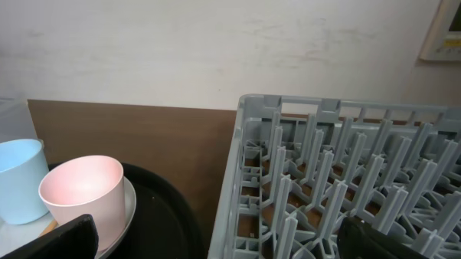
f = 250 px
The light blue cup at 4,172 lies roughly 263mm from the fingertips.
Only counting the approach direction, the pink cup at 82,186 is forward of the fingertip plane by 155mm.
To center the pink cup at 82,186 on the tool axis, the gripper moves 147mm left and 93mm down.
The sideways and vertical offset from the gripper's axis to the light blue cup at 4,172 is 214mm left and 64mm down.
